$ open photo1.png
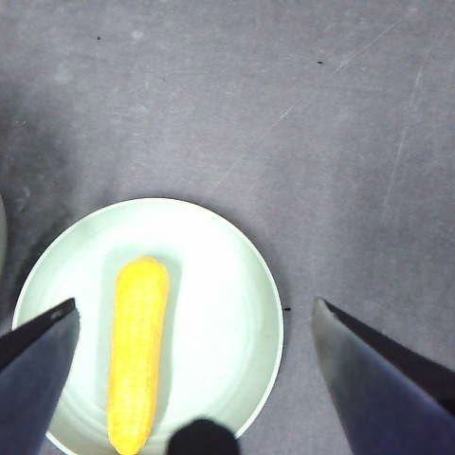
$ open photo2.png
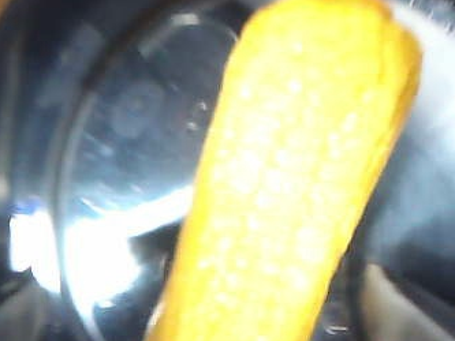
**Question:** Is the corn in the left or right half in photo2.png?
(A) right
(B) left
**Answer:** (A)

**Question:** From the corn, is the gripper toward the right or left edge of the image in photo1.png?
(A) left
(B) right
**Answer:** (B)

